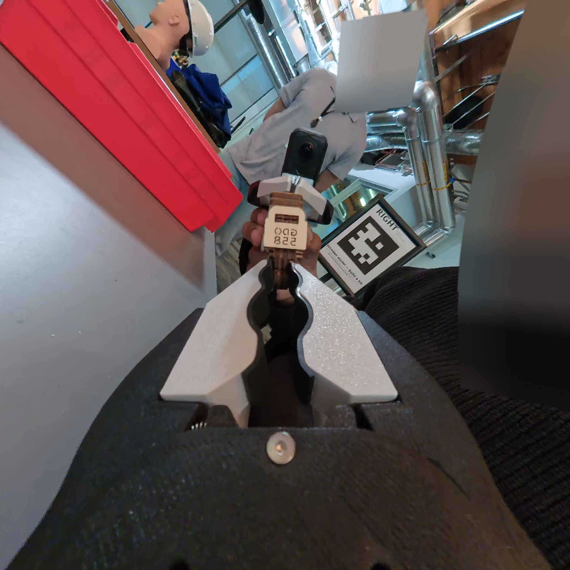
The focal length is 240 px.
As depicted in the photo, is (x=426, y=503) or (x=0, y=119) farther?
(x=0, y=119)

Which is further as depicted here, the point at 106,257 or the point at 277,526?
the point at 106,257

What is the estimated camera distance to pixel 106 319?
0.490ft

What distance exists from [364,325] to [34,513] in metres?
0.13

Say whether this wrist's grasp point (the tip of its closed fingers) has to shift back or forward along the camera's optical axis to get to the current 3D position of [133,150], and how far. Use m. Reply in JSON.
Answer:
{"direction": "forward", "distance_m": 0.154}

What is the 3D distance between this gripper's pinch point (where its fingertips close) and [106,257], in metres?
0.14

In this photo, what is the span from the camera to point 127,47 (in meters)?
0.25

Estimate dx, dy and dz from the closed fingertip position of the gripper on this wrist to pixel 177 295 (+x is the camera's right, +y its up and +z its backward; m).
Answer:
(-0.107, -0.025, -0.086)

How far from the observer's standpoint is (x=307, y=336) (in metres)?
0.08

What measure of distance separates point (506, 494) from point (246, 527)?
204 mm

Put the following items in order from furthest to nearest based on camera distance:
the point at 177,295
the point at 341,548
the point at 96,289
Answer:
1. the point at 177,295
2. the point at 96,289
3. the point at 341,548

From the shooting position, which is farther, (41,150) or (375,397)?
(41,150)

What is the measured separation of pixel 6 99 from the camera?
196 millimetres

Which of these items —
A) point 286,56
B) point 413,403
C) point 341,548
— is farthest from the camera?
point 286,56

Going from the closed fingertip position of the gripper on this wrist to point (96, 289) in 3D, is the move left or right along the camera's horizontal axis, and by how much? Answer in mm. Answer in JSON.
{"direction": "left", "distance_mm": 124}

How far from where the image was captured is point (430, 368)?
0.23m

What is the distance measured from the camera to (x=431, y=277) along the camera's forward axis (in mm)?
331

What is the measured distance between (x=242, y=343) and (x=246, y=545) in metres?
0.05

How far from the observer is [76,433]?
4.02 inches

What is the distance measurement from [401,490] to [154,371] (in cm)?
6.6

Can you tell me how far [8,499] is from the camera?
0.251 feet

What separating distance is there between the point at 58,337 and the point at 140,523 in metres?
0.12

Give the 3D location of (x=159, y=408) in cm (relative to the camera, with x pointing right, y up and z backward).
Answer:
(-3.2, -3.2, -6.1)

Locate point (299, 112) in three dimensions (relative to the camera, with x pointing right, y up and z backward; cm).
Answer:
(7.0, 80.0, -111.2)

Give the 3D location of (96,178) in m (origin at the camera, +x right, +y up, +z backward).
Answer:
(-0.190, 0.107, -0.241)

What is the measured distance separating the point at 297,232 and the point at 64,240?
0.513ft

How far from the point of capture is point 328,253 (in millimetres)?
860
